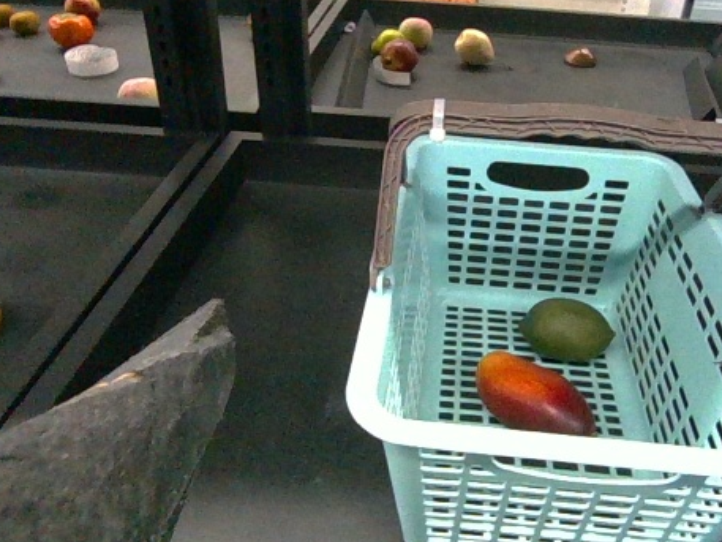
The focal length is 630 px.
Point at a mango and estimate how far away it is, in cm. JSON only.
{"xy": [536, 392], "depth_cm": 52.5}
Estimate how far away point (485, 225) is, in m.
0.691
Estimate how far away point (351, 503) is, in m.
0.511
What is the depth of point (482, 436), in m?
0.348
